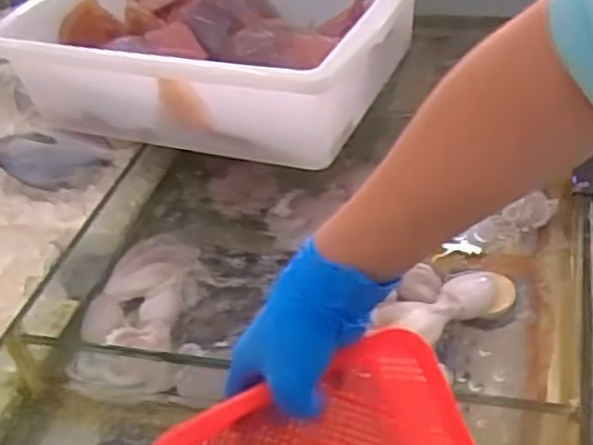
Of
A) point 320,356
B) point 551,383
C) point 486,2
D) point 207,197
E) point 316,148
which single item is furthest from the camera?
point 486,2

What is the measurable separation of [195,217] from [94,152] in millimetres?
148

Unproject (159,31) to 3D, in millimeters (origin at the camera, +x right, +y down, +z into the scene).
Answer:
(-154, -215, 861)

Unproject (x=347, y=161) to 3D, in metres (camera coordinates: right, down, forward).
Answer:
(0.061, -0.071, 0.880)

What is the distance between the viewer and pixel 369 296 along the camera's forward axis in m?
0.449

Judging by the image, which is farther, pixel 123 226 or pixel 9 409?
pixel 123 226

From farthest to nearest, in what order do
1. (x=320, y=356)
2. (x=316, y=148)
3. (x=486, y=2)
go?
1. (x=486, y=2)
2. (x=316, y=148)
3. (x=320, y=356)

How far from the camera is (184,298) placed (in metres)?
0.755

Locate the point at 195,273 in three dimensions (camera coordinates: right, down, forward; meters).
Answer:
(-0.104, 0.052, 0.781)

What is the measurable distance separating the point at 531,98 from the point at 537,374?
380 mm

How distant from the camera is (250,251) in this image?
2.653ft

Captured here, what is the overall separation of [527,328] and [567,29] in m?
0.430

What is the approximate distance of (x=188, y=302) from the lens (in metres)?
0.754

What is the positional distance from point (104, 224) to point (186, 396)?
23.9 centimetres

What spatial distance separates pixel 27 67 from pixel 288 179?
0.983 feet

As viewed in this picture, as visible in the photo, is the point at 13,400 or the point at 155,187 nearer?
the point at 13,400

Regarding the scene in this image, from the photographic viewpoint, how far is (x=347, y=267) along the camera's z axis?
0.432 metres

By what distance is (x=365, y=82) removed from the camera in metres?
0.778

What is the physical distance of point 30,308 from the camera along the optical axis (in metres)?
0.709

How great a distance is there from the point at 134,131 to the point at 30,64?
0.404 ft

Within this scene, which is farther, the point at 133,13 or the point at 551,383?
the point at 133,13

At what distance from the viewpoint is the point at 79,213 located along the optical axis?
83.0 centimetres

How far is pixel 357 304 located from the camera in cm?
44.9
